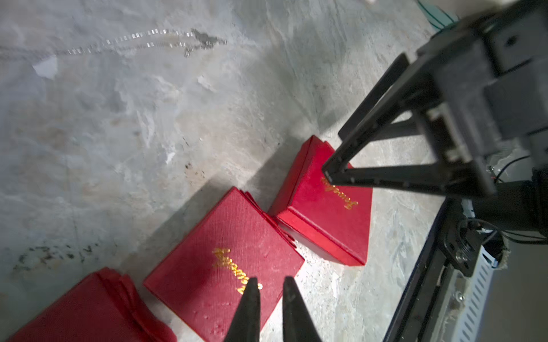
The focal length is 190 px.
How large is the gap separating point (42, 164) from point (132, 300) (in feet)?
0.386

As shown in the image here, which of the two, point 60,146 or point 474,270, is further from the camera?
point 474,270

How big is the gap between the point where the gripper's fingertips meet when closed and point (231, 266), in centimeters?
5.5

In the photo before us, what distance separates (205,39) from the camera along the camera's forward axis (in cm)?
20.6

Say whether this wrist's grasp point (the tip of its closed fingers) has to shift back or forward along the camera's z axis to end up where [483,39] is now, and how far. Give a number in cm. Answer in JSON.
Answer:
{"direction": "back", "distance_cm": 1.8}

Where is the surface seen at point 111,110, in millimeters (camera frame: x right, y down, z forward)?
(-136, -51, 164)

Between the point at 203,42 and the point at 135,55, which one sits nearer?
the point at 135,55

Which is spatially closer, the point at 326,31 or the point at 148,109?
the point at 148,109

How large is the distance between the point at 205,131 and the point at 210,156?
0.024m

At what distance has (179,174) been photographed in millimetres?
172

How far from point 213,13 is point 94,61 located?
0.416ft

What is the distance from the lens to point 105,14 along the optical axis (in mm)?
176

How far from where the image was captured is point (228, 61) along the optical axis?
21.1 cm

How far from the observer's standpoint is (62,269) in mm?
135

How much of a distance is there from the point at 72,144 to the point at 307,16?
30.0 centimetres

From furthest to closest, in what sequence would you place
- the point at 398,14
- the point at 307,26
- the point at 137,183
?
the point at 398,14
the point at 307,26
the point at 137,183

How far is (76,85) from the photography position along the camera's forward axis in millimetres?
158

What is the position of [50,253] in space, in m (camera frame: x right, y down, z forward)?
(-0.154, 0.052, 0.134)

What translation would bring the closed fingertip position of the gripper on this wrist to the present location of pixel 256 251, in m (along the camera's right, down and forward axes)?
(-0.011, 0.005, 0.054)

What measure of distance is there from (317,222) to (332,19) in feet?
0.941

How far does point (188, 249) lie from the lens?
0.437 feet

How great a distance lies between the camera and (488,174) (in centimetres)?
9.2

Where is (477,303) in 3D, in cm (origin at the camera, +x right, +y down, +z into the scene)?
(29.5, 17.2, 27.3)

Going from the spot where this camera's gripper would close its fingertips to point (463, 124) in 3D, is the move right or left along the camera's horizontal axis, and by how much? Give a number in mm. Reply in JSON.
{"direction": "right", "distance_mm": 87}

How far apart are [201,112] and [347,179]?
0.484 ft

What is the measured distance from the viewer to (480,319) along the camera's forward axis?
0.270 m

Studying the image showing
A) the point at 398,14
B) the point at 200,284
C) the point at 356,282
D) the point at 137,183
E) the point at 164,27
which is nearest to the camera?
the point at 200,284
